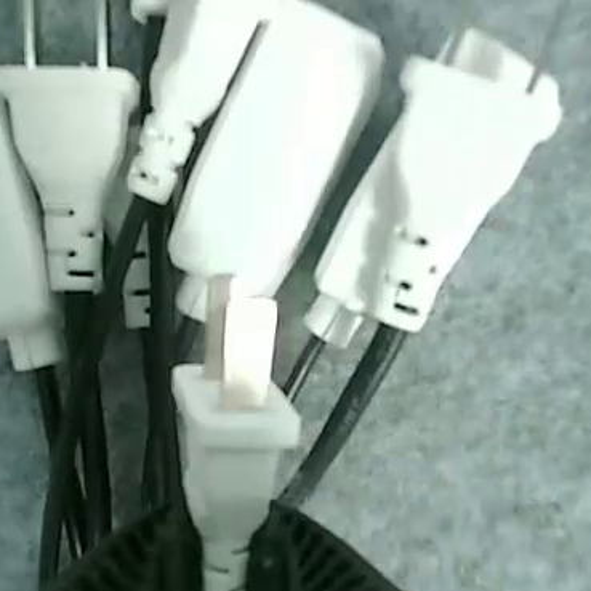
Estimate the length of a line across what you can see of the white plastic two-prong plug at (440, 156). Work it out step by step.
Actual size ~ 5.5 cm
Opposite edges: (320, 335), (512, 51)
Size in pixels = sqrt((512 - 320)**2 + (335 - 51)**2) = 343 px
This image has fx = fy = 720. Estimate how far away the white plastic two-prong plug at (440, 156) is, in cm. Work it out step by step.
Distance from the camera = focal length * actual size / size in pixels = 720 * 5.5 / 343 = 11.5 cm
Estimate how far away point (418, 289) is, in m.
0.121
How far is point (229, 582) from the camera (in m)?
0.120
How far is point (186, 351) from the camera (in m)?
0.141
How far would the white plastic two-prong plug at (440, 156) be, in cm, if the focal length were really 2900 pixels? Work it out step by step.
Distance from the camera = focal length * actual size / size in pixels = 2900 * 5.5 / 343 = 46.5 cm
